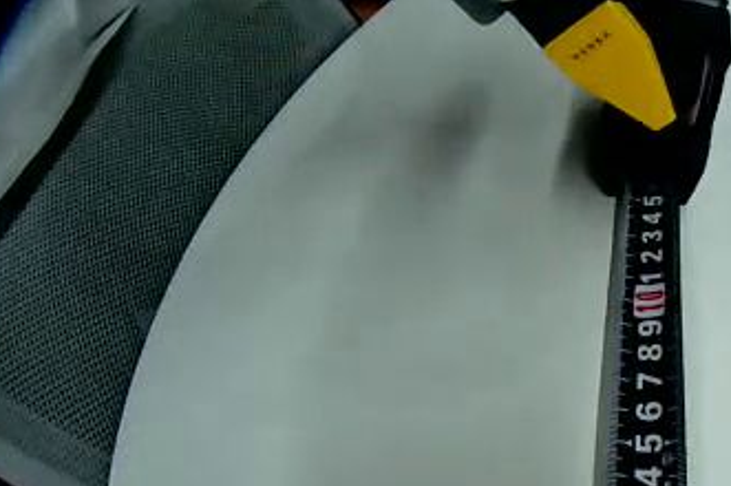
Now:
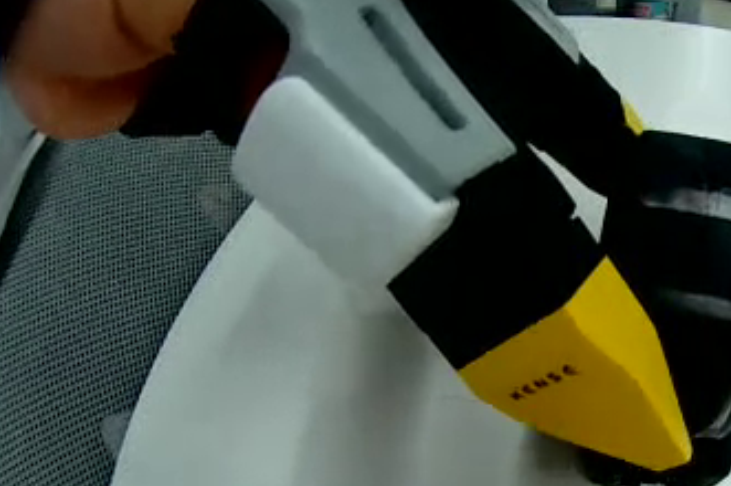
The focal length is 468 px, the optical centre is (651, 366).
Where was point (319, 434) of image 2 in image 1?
[387, 194]
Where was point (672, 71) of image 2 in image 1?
out of view
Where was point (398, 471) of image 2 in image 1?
[455, 203]
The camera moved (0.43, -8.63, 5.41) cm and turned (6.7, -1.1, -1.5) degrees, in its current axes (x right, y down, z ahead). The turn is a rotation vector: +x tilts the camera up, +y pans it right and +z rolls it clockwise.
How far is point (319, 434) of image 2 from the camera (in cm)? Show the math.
In image 1: (387, 194)
Lens distortion: too large to triangulate
Depth ~ 13.9 cm
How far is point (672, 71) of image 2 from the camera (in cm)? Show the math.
In image 1: out of view, so can't triangulate
Depth ~ 31.8 cm
